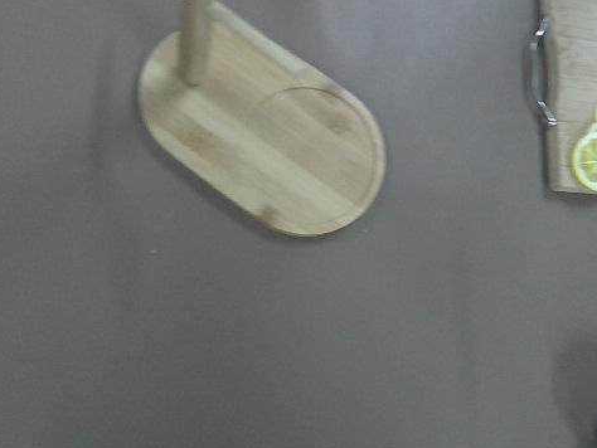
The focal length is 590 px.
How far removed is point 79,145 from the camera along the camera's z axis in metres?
0.47

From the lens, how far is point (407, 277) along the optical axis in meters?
0.50

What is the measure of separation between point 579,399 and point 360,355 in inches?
8.25

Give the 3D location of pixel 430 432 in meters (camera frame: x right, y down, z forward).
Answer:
(0.109, 0.172, 0.478)

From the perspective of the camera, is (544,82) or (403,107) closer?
(403,107)

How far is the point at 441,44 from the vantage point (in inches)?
21.60

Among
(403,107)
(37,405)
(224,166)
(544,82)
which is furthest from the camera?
(544,82)

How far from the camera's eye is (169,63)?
0.48m

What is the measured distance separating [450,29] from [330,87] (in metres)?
0.14

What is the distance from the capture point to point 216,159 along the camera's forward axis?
1.564ft

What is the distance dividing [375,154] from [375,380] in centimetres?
19.1

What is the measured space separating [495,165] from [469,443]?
0.815ft

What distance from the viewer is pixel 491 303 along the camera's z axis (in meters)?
0.51

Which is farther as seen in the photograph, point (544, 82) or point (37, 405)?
point (544, 82)

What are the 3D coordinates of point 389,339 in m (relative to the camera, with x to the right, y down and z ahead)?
(0.076, 0.096, 0.486)

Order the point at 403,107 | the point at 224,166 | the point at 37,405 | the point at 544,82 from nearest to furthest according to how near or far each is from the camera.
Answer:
the point at 37,405 → the point at 224,166 → the point at 403,107 → the point at 544,82

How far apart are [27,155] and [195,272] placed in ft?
0.51

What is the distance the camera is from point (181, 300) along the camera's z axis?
459mm

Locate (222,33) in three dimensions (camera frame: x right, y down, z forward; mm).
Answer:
(-63, -159, 493)

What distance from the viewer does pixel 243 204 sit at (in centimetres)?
47.5

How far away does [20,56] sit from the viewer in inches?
18.49

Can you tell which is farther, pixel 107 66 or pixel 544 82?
pixel 544 82

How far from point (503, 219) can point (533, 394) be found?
157 mm
